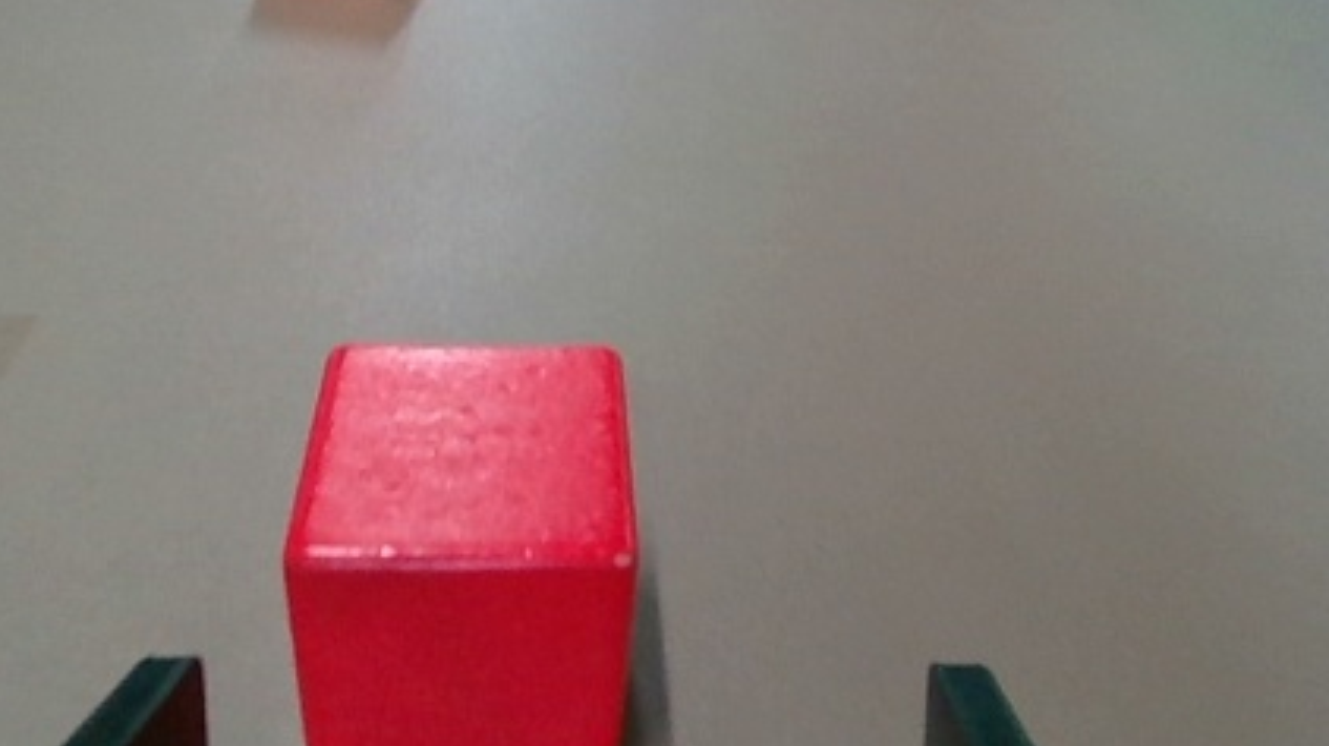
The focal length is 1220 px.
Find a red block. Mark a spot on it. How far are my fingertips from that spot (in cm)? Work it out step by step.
Where the fingertips would meet: pixel (569, 691), depth ~ 16.4 cm
Red block: pixel (464, 508), depth ~ 17.7 cm
Forward = object depth - fingertip depth = 17.7 - 16.4 = 1.3 cm
Right of the fingertips ~ -1.6 cm
Down from the fingertips ~ -2.2 cm
Straight-line distance = sqrt(forward**2 + right**2 + down**2) = sqrt(1.3**2 + (-1.6)**2 + (-2.2)**2) = 3.0 cm
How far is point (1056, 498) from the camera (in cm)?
25.7
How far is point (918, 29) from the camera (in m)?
0.47
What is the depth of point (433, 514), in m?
0.18
